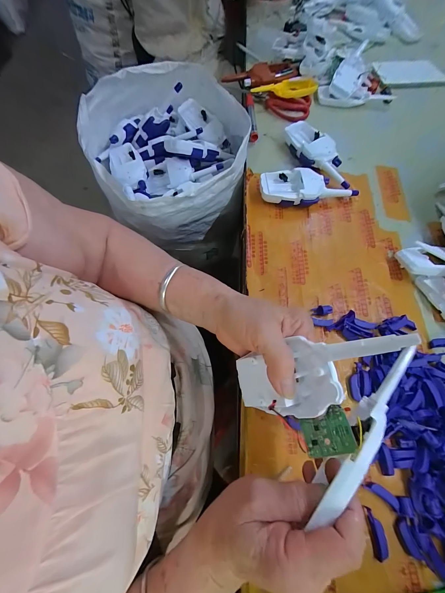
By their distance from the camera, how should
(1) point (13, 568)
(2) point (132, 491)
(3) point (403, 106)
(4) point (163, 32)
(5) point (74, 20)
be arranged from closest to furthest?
(1) point (13, 568) → (2) point (132, 491) → (3) point (403, 106) → (4) point (163, 32) → (5) point (74, 20)

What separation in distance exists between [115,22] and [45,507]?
53.06 inches

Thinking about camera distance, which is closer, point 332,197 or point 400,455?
point 400,455

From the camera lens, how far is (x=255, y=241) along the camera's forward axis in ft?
1.306

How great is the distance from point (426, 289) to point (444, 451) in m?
0.210

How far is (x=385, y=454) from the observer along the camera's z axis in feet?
0.902

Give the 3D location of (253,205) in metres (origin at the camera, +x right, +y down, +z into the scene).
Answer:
(0.057, -0.165, 0.437)

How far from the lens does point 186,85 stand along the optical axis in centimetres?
48.7

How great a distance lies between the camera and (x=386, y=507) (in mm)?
260

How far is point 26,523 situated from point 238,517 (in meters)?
0.134

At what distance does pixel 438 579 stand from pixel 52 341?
41.9 cm

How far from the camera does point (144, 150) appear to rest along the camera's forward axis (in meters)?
0.503

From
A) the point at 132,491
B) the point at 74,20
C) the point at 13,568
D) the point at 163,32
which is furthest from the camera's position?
the point at 74,20

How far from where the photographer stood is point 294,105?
522mm

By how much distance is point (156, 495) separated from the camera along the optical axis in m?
0.220

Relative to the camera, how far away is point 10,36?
1.671 meters

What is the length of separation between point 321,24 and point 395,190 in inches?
16.64

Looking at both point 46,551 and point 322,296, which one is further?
point 322,296

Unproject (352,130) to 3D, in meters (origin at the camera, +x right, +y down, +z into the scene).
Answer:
(0.290, -0.369, 0.537)

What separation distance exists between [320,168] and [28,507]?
557mm

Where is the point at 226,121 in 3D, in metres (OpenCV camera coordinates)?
(0.009, -0.367, 0.506)

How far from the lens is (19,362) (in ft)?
0.468

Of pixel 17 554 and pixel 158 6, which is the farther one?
pixel 158 6
